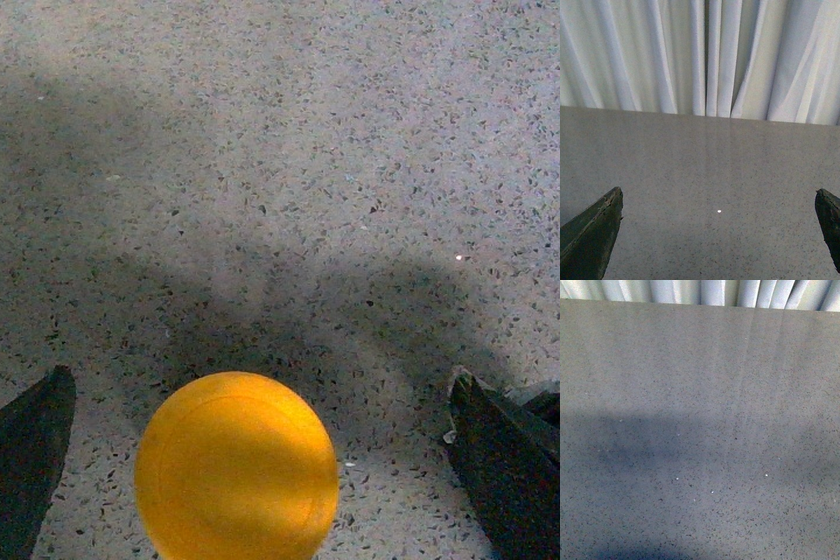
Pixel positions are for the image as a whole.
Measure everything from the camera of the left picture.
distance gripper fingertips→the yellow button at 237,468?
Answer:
Around 1.0 in.
